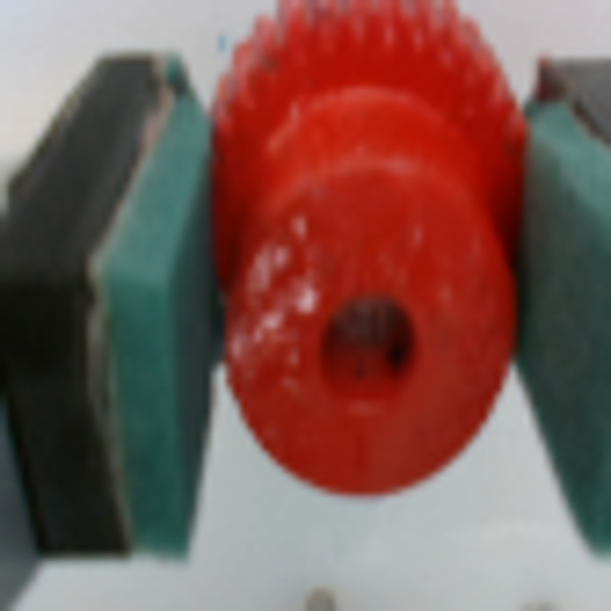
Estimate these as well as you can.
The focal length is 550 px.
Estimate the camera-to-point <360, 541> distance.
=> 30.9 centimetres
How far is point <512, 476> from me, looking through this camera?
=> 30.6 centimetres
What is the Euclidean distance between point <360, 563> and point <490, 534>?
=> 8.5 centimetres
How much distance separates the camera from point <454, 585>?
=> 33.3 centimetres
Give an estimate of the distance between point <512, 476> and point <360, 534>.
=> 9.8 centimetres
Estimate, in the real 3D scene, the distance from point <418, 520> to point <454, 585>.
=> 7.0 centimetres
